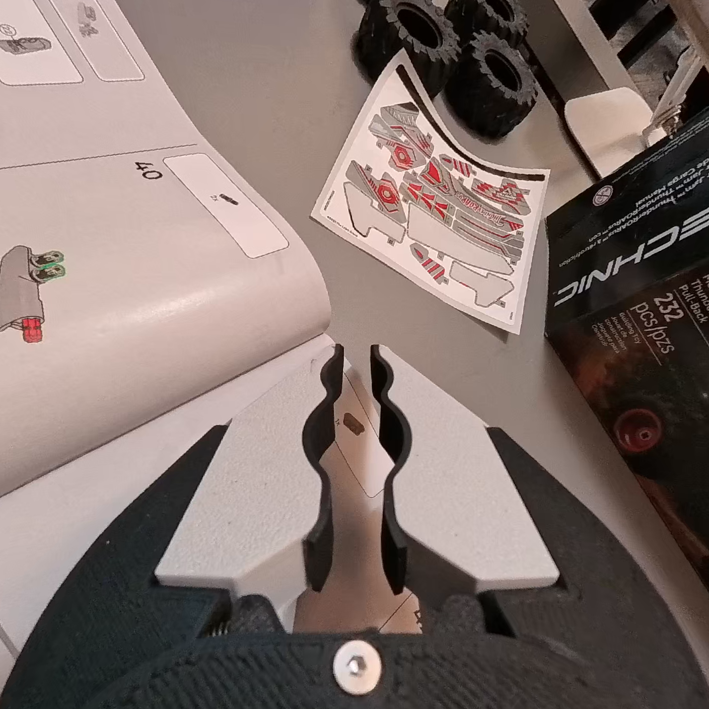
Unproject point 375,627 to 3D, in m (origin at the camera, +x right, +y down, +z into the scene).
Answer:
(0.007, 0.093, 0.129)

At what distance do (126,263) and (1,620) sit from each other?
96 mm

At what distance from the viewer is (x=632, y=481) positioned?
216 millimetres

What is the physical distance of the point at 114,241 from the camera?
123mm

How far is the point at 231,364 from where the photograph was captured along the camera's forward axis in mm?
130

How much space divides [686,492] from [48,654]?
0.851ft

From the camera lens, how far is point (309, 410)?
3.88 inches

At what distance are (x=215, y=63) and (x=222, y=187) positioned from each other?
2.99 inches

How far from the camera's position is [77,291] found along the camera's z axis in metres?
0.111

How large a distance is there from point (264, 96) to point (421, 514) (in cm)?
19.7

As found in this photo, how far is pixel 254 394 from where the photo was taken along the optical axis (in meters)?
0.136

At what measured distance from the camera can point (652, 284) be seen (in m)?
0.179

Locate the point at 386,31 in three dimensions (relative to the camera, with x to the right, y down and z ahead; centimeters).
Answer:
(1.7, -16.0, 21.7)

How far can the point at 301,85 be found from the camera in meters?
0.208

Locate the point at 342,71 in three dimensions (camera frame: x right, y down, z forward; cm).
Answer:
(-0.6, -14.7, 22.6)

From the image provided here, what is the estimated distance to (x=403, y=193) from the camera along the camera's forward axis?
0.214 meters

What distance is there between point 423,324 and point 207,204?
0.333ft
